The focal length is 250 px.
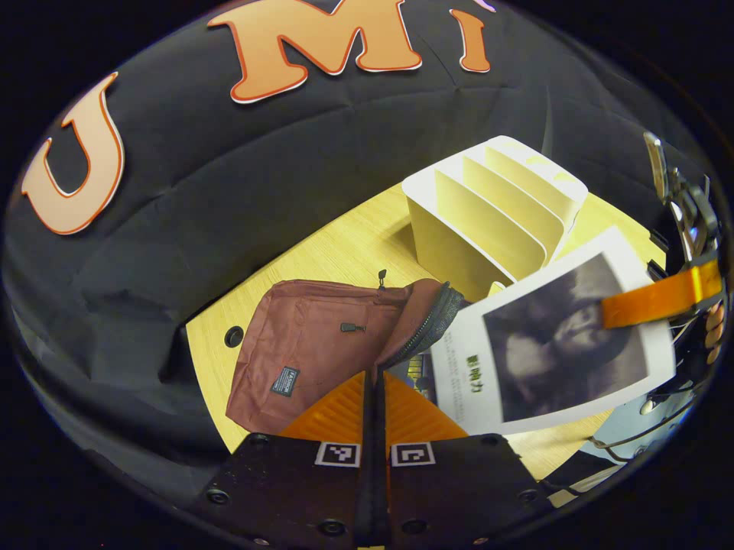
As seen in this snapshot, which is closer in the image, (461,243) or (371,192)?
(461,243)

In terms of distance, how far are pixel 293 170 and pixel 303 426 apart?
439mm

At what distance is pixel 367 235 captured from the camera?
554mm

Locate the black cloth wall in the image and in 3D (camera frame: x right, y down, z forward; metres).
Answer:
(222, 191), at (-0.239, -0.160, 0.335)

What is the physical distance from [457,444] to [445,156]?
30.19 inches

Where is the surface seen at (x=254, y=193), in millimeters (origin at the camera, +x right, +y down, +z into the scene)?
(-199, -166, 382)

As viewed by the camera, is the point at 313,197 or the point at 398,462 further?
the point at 313,197

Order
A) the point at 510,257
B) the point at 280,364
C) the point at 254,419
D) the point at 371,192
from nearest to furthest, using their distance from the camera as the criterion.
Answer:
the point at 254,419 → the point at 280,364 → the point at 510,257 → the point at 371,192

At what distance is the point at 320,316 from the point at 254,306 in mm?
230

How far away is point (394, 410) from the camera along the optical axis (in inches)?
3.73

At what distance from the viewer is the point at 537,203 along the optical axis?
1.042 feet

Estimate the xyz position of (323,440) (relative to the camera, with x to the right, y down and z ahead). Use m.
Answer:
(-0.016, 0.070, 0.070)

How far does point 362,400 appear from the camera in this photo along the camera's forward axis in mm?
104

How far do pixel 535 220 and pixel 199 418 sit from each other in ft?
2.867

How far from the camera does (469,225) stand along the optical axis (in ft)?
1.288

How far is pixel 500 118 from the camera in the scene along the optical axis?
0.610 metres

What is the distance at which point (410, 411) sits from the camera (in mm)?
93

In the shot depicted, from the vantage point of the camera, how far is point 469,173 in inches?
15.91
